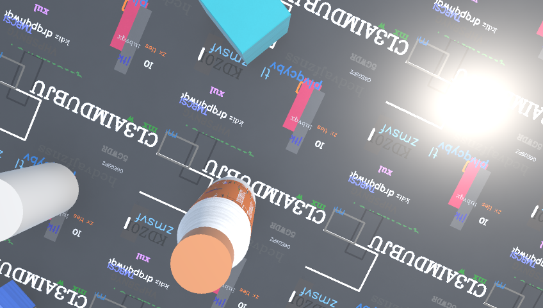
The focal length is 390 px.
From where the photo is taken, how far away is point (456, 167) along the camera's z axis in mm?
322

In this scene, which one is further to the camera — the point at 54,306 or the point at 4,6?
the point at 54,306

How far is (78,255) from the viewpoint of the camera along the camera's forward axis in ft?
1.077

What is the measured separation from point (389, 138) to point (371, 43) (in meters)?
0.078

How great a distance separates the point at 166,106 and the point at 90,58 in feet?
0.234

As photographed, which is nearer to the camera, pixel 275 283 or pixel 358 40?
pixel 358 40

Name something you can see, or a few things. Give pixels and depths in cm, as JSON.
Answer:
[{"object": "cylinder", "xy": [34, 196], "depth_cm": 26.4}, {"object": "bottle", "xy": [214, 235], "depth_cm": 19.1}, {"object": "block", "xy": [249, 24], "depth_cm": 25.4}]

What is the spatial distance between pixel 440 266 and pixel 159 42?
0.298m

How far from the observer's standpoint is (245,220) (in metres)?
0.231

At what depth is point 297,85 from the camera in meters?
0.315

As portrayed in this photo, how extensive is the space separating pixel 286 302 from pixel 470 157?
0.196 metres

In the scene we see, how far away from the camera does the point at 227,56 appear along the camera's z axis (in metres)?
0.312

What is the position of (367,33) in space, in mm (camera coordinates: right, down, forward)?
(77, -96, 311)

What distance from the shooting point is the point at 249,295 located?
1.090 feet

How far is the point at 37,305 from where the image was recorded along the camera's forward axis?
333 mm

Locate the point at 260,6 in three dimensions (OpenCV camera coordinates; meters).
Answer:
(-0.007, -0.096, 0.253)

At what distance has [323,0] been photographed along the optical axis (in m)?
0.308
